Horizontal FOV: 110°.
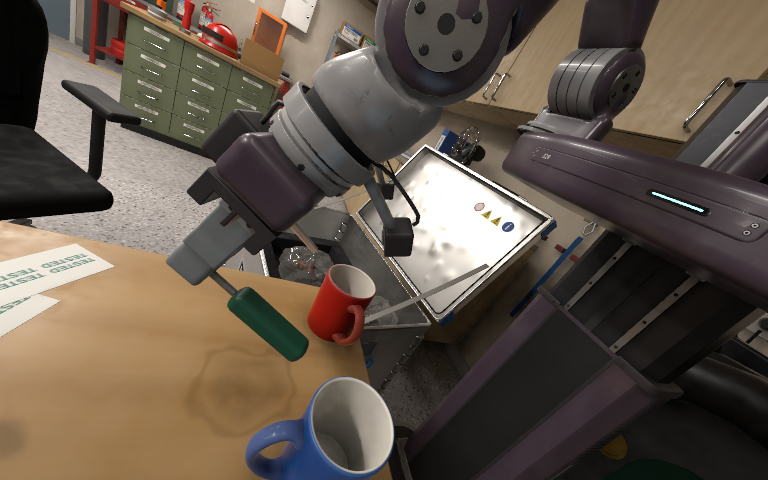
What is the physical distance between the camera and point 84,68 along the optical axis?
2921 millimetres

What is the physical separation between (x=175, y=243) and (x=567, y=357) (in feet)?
5.690

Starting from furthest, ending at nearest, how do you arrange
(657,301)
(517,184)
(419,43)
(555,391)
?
1. (517,184)
2. (555,391)
3. (657,301)
4. (419,43)

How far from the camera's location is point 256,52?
219.1cm

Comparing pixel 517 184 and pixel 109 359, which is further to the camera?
pixel 517 184

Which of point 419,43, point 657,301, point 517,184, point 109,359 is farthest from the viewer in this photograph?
point 517,184

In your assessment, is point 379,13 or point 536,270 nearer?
point 379,13

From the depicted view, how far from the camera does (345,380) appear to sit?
0.261 metres

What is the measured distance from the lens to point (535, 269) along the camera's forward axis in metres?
1.409

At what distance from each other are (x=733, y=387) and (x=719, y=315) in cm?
35.2

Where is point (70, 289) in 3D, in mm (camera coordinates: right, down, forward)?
(-351, 55, 303)

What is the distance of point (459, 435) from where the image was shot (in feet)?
2.187

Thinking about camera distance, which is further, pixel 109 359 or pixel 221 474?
pixel 109 359

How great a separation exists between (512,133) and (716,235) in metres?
1.820

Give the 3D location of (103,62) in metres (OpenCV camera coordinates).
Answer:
(-3.519, -2.227, 3.396)

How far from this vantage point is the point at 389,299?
1091 mm

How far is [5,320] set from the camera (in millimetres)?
253

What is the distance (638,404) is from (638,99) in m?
0.975

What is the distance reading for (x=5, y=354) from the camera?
0.769 ft

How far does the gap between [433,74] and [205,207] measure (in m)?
2.110

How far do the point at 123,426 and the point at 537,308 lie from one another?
66.2 cm

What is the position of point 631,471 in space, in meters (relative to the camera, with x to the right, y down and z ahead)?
(0.619, 0.579, 0.677)

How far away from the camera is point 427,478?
712 millimetres
